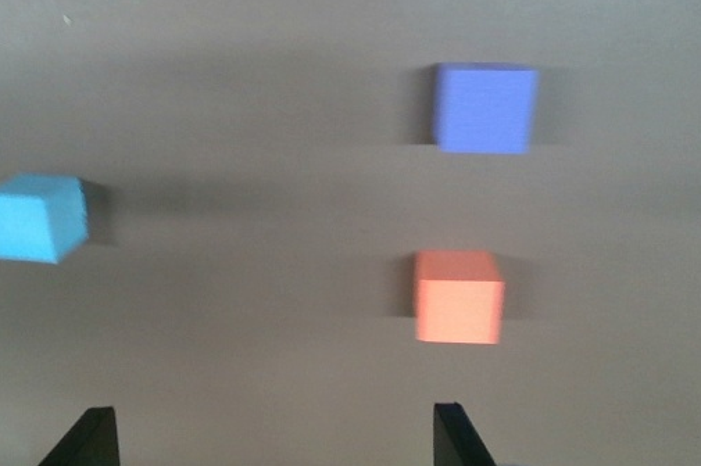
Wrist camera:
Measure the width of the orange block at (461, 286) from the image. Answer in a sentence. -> The width across the orange block at (461, 286) works out to 69mm.
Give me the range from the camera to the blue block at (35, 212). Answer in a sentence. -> The depth of the blue block at (35, 212) is 451mm.
